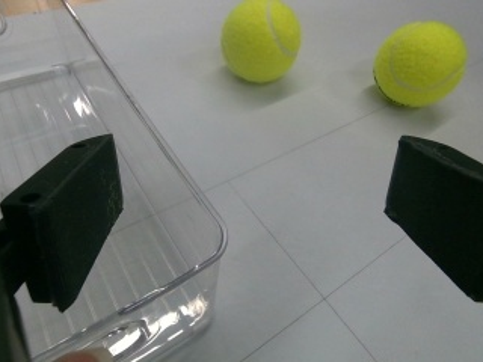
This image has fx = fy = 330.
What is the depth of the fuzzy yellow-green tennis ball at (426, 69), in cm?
25.7
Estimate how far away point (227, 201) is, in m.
0.204
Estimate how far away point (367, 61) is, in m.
0.330
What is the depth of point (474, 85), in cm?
31.8
